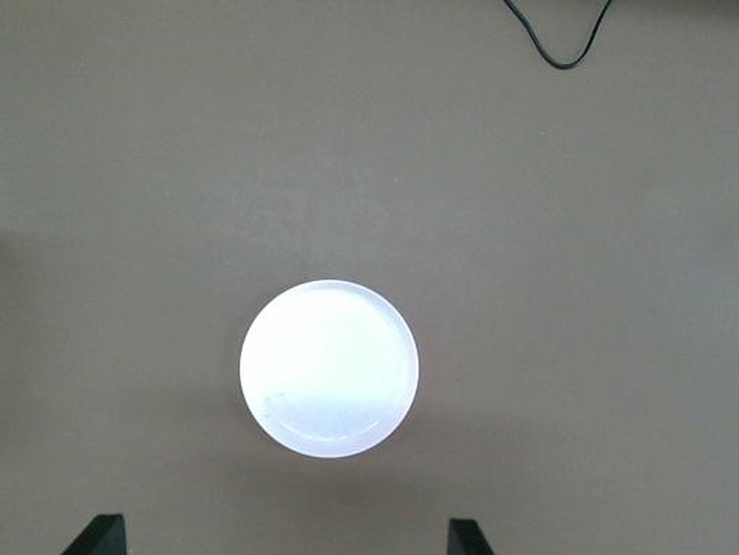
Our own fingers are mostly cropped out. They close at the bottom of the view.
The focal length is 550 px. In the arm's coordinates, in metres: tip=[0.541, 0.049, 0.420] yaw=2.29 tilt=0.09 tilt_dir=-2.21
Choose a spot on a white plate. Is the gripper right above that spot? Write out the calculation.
White plate: pixel (329, 364)
Spot straight below the gripper: (321, 375)
Offset right in the image: about 0.009 m
Offset up in the image: about 0.012 m
Image right, in the arm's axes = (cos(yaw), sin(yaw)) = (cos(2.29), sin(2.29)) = (-0.659, 0.752)
Image up, in the arm's axes = (-sin(yaw), cos(yaw)) = (-0.752, -0.659)
Move = offset right * image right + offset up * image up = 0.009 * (-0.659, 0.752) + 0.012 * (-0.752, -0.659) = (-0.015, -0.001) m
Target = tip + move = (0.541, 0.049) + (-0.015, -0.001) = (0.526, 0.048) m
Length of the move = sqrt((-0.015)^2 + (-0.001)^2) = 0.015 m
Lined up (within 0.02 m)? 0.015 < 0.02, so yes
